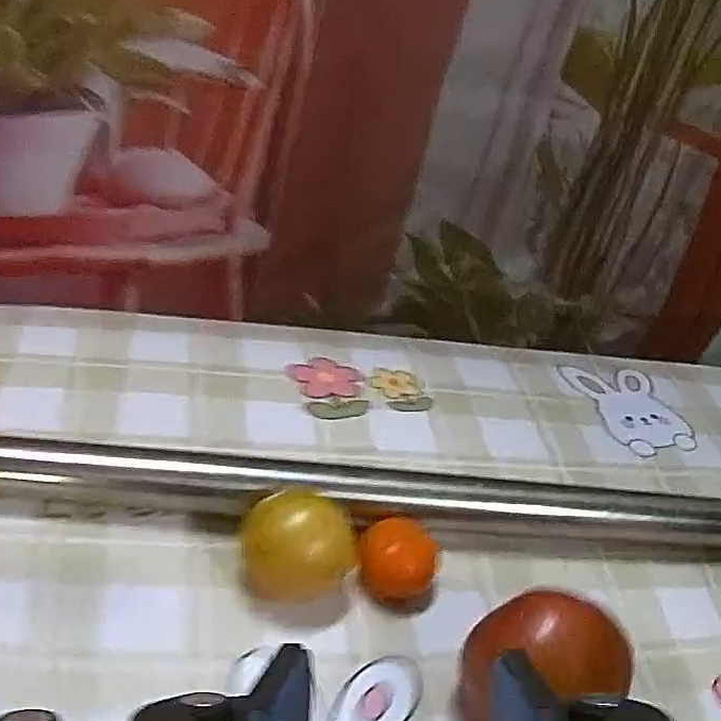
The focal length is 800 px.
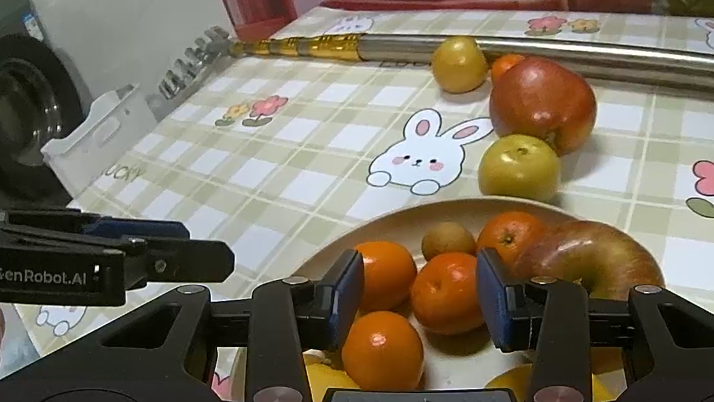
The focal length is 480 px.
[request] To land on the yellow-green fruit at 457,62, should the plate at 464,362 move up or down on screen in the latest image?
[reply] Up.
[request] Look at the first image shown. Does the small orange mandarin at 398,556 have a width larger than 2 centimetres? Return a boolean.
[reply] True
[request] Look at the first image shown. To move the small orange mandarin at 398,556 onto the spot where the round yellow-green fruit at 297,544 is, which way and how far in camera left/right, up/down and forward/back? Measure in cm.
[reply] Left by 3.9 centimetres, up by 0.7 centimetres, back by 2.4 centimetres.
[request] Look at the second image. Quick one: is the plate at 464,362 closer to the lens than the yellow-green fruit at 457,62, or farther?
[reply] Closer.
